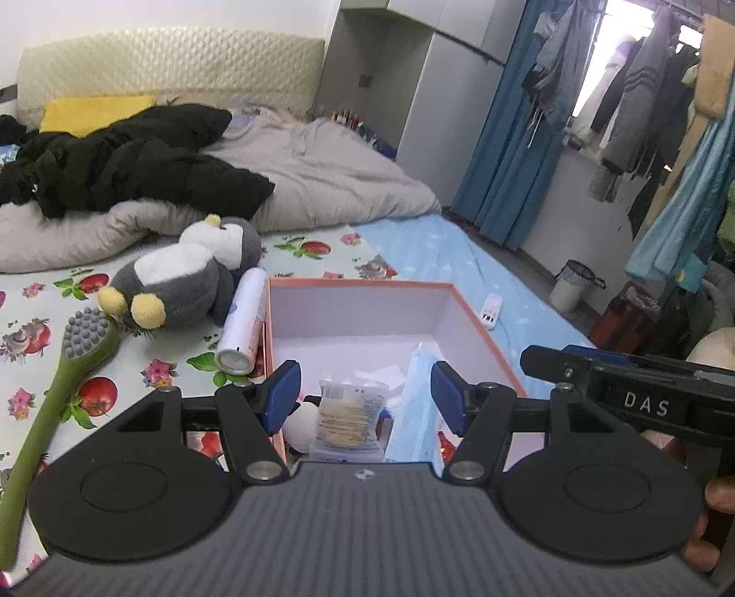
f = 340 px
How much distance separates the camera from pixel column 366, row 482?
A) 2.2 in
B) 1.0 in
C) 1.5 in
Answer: A) 2.2 in
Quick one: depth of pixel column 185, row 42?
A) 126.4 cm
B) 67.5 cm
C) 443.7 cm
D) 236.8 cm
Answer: A) 126.4 cm
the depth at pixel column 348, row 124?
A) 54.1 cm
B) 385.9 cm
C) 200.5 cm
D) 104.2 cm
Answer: C) 200.5 cm
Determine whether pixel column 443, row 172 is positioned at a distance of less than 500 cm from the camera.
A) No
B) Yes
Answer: B) Yes
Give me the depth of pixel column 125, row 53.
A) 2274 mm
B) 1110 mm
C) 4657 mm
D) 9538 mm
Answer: B) 1110 mm
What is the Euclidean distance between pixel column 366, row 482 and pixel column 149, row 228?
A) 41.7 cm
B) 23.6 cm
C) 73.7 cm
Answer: C) 73.7 cm
